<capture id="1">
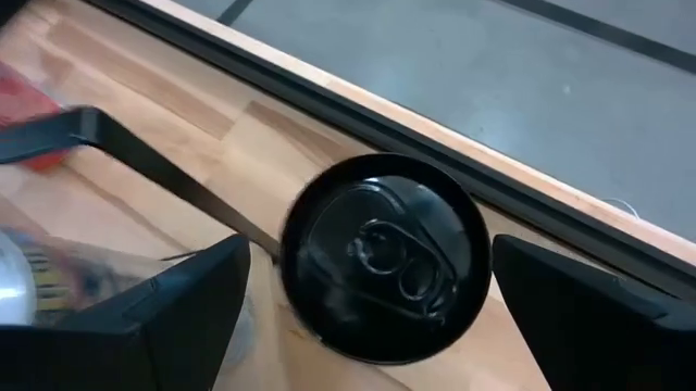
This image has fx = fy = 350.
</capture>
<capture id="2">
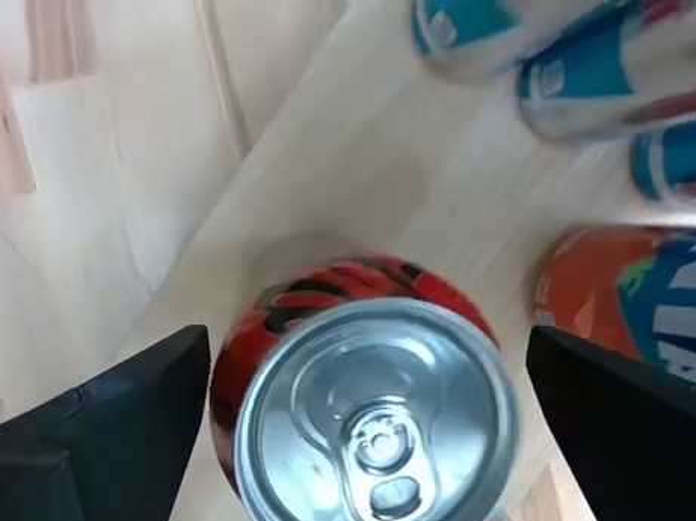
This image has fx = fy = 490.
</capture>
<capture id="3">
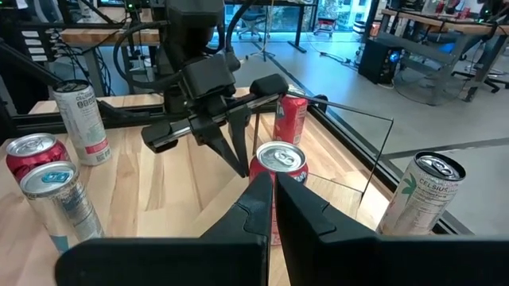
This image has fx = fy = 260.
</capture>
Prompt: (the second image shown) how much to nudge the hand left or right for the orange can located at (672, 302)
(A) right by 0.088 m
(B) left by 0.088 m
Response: A

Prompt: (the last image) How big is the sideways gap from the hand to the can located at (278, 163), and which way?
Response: right by 0.017 m

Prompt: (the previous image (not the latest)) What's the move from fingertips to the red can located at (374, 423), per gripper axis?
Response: left by 0.003 m; down by 0.002 m; back by 0.023 m

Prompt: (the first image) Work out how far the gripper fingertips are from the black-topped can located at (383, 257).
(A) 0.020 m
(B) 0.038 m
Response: A

